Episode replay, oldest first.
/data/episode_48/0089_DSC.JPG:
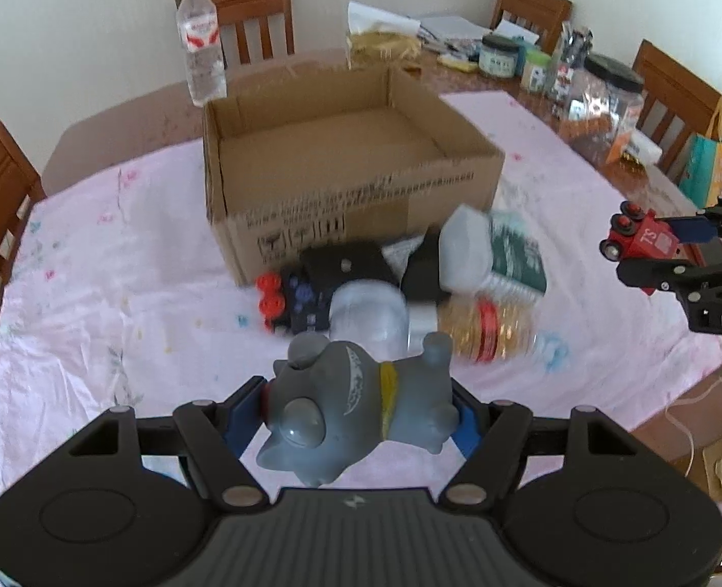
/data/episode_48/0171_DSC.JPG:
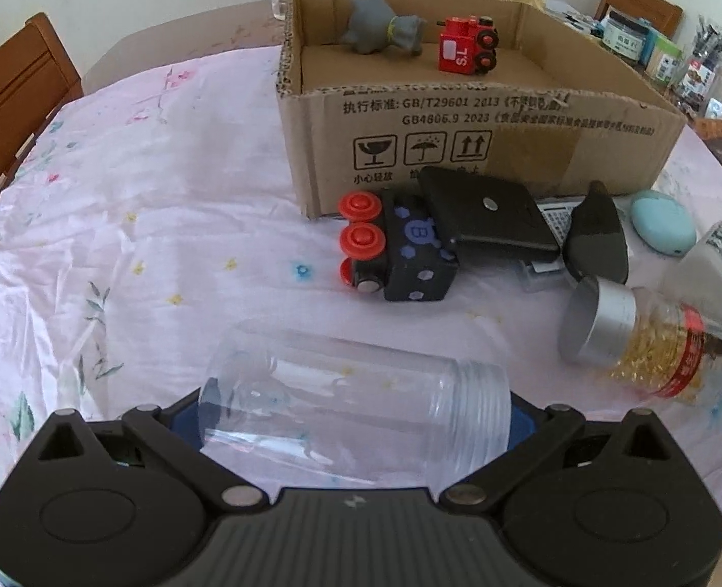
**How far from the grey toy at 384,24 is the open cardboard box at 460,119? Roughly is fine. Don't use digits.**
one hundred ninety-seven millimetres

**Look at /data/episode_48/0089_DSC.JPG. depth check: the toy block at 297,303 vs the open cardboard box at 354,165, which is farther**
the open cardboard box

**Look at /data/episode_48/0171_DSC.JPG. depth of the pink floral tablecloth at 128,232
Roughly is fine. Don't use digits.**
one hundred ninety-four millimetres

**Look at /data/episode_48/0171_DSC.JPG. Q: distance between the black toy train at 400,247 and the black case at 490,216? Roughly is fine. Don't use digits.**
forty-six millimetres

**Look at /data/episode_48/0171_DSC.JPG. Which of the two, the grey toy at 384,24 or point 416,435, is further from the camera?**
the grey toy at 384,24

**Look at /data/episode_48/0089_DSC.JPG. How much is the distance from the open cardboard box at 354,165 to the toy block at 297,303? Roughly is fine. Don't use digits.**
one hundred eighty-seven millimetres

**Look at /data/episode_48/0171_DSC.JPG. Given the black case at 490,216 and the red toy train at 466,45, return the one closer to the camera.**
the black case

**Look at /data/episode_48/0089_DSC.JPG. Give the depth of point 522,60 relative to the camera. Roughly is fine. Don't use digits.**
five hundred sixty-nine millimetres

